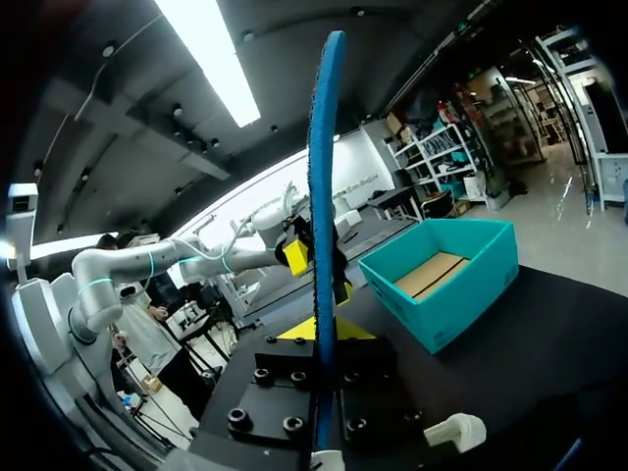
1. Can you tell how far point (243, 168) is from the camera?
A) 2.33 m
B) 1.22 m
C) 4.47 m
D) 0.64 m
C
2. What's the distance to point (467, 148) from the camera position?
A) 2.32 m
B) 1.62 m
A
3. I need to know which is nearer the camera, point (286, 221) or point (185, 132).
A) point (185, 132)
B) point (286, 221)
B
